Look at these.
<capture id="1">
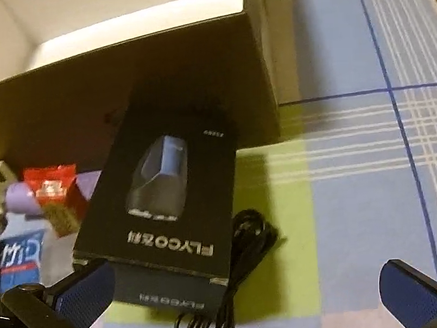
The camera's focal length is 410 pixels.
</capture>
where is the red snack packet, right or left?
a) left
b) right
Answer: a
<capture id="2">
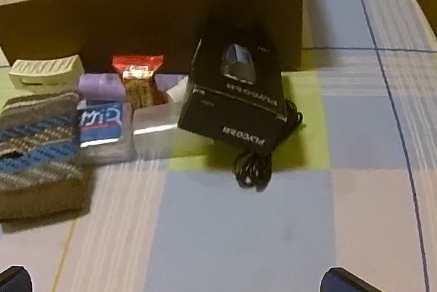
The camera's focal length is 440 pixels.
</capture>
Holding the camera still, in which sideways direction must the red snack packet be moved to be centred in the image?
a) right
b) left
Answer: a
